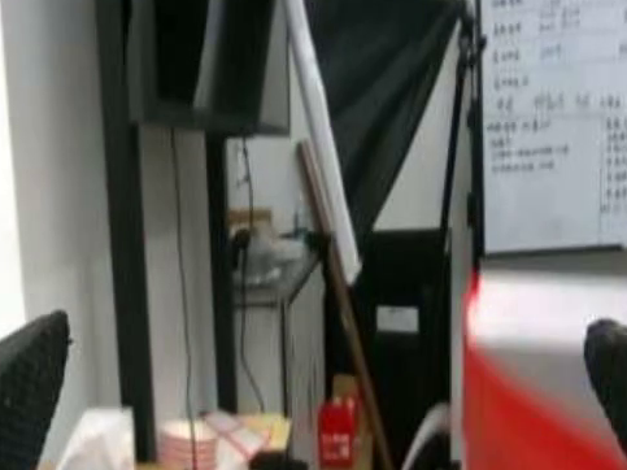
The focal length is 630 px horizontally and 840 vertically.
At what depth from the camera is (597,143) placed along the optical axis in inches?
93.03

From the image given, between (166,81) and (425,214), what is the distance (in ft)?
6.431

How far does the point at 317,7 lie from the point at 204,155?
0.351m

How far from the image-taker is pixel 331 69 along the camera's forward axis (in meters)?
1.229

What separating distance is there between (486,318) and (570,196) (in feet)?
7.161

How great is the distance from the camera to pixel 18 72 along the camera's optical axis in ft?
2.570

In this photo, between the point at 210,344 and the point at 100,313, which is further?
the point at 210,344

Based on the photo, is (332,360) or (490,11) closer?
(490,11)

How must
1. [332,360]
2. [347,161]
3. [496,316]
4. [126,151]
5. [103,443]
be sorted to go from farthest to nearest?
[332,360], [347,161], [126,151], [103,443], [496,316]

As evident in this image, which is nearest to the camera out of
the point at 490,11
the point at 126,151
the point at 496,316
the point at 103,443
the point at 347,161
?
the point at 496,316

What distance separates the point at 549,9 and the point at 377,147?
1.379 m

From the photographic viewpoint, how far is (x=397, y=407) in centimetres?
277.1

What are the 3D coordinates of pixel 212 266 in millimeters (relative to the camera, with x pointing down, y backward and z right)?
(55, -1403, -228)

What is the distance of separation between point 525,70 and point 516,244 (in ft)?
1.567

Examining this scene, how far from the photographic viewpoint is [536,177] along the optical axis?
94.47 inches

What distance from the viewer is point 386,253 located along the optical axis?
2716 millimetres

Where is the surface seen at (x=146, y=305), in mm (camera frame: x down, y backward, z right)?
(80, -926, -251)

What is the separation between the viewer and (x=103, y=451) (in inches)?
28.39

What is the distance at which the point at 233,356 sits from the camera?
4.739ft

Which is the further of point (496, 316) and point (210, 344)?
point (210, 344)

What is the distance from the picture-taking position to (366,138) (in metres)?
1.270

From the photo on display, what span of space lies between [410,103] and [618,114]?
4.488ft

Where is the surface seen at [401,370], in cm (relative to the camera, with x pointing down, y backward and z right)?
(44.8, -275.1, 38.2)
